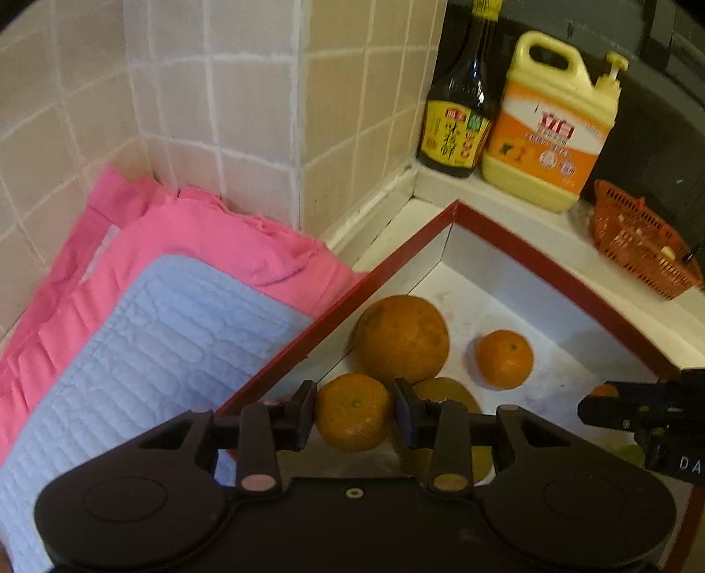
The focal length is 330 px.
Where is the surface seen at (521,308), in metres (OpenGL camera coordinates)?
(0.135, -0.001, -0.244)

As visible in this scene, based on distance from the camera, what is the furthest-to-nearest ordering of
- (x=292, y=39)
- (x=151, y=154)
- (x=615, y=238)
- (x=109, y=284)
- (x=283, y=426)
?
(x=615, y=238) > (x=151, y=154) > (x=109, y=284) > (x=292, y=39) > (x=283, y=426)

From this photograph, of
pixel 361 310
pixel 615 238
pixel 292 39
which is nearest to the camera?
pixel 292 39

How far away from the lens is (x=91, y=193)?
8.55 inches

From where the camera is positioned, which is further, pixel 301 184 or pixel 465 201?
pixel 465 201

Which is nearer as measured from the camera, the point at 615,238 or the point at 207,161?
the point at 207,161

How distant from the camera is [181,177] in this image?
258mm

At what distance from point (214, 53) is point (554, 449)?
0.850 ft

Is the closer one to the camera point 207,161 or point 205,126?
point 205,126

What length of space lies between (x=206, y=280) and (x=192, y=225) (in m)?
0.04

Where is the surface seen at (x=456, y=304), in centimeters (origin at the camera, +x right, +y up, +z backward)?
(8.1, 0.2, -25.3)

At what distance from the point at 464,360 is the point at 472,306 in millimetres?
49

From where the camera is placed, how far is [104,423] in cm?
17.5

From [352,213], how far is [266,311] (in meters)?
0.14

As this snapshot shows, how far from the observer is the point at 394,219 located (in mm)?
393

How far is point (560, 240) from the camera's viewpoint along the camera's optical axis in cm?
36.6

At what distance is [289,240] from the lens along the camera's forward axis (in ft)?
0.77

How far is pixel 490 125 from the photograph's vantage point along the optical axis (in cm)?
33.2

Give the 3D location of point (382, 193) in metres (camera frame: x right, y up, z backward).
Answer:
(0.030, 0.125, -0.349)

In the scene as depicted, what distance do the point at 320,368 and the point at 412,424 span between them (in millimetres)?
103

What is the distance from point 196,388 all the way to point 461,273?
0.741 ft

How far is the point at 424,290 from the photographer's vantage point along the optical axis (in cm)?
25.9

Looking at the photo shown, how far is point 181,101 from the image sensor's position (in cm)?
19.3
